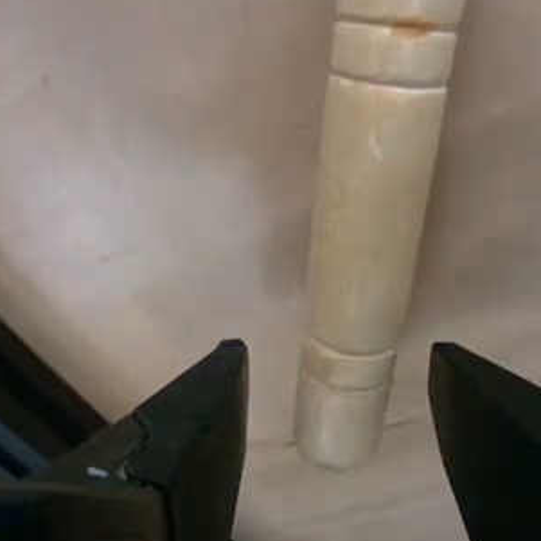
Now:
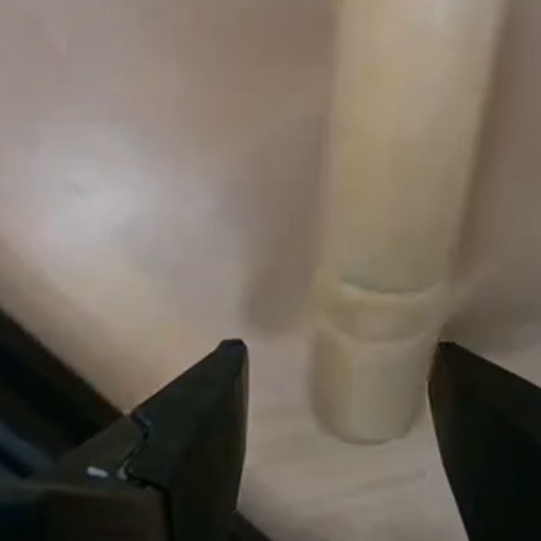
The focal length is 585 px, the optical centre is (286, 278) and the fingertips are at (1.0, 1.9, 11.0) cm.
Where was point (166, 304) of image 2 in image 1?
[170, 348]
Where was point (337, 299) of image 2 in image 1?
[320, 353]
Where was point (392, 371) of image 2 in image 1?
[360, 412]
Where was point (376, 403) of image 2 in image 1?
[349, 437]
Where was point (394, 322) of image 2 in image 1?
[366, 372]
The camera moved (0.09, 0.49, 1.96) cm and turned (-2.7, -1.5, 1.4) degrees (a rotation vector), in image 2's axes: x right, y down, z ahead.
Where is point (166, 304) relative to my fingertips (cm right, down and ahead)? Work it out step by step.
Same point in image 1: (170, 348)
Lens distortion: small
Without the rotation = (170, 348) rotated by (2.7, 1.5, -1.4) degrees = (188, 323)
Disparity in x = 188 - 166 = 22 px
Pixels from centre = 188 - 286 = -98 px
Depth = (focal length × move right - pixels from centre × move ahead) / disparity = (585 × 0.09 - (-98) × 1.96) / 22 = (52.65 - (-192.08)) / 22 = 244.73 / 22 = 11.1 cm
Right of the camera = (x - centre x) × depth / focal length = (166 - 286) × 11.1 / 585 = -2.3 cm
Down from the camera = (y - centre y) × depth / focal length = (304 - 278) × 11.1 / 585 = 0.5 cm
From the fingertips = (right, down, depth) - fingertips = (-2.3, 0.5, 11.1) - (1.0, 1.9, 11.0) = (-3.3, -1.4, 0.1) cm
Between the fingers? maybe
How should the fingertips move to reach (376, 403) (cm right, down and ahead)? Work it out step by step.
Same point in image 1: (349, 437)
Lens distortion: small
Without the rotation = (349, 437) rotated by (2.7, 1.5, -1.4) degrees = (367, 406)
Disparity in x = 367 - 376 = -9 px, too small to triangulate
Depth by eye ≈ 11.4 cm
Right of the camera = (x - centre x) × depth / focal length = (376 - 286) × 11.4 / 585 = 1.8 cm
Down from the camera = (y - centre y) × depth / focal length = (403 - 278) × 11.4 / 585 = 2.4 cm
From the fingertips = (right, down, depth) - fingertips = (1.8, 2.4, 11.4) - (1.0, 1.9, 11.0) = (0.8, 0.5, 0.4) cm
Between the fingers? yes
